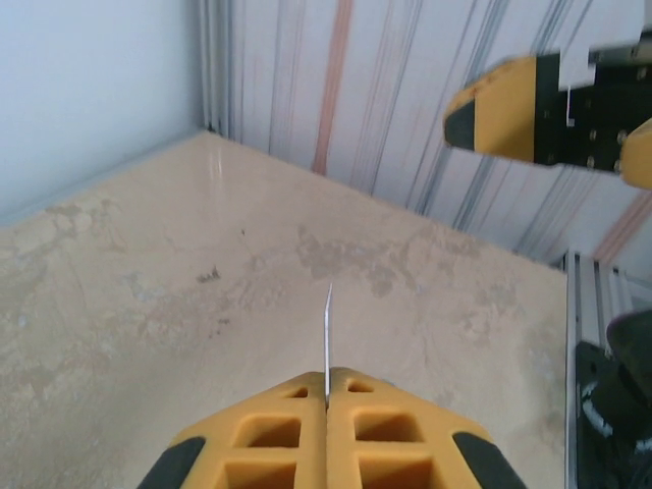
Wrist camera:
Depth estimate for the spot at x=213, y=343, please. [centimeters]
It's 42.9 centimeters away.

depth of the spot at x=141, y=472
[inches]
About 12.8 inches from the camera.

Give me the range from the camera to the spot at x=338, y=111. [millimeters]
It's about 732 millimeters away.

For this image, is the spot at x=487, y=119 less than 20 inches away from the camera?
yes

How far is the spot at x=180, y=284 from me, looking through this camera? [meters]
I'd estimate 0.487 meters.

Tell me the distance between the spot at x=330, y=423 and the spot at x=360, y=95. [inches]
About 27.4 inches apart.

